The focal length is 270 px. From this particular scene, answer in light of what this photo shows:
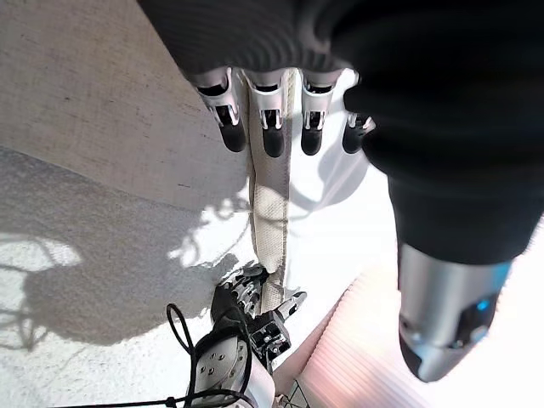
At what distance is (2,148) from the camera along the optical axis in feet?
0.668

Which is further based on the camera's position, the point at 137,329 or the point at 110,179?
the point at 137,329

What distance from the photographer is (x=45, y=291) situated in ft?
0.858

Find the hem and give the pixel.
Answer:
(270, 195)

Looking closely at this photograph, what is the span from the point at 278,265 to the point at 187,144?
18.8 centimetres

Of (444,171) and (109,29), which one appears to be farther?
(109,29)

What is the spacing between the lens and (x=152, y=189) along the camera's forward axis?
0.260 m

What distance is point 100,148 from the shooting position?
22.8cm

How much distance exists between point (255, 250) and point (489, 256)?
0.308 metres

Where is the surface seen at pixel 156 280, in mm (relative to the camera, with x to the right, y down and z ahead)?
(-139, 70, 308)

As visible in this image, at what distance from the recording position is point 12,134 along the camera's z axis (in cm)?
20.2

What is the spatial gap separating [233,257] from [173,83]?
0.203 m

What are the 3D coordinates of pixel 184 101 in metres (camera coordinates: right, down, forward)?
(-0.082, -0.104, 0.237)

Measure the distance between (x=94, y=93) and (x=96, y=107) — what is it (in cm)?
1.1

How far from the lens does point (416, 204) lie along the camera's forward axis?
0.063 metres

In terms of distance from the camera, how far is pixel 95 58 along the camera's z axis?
0.203 metres

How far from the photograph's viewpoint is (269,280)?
0.374 meters

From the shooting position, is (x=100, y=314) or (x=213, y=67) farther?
(x=100, y=314)
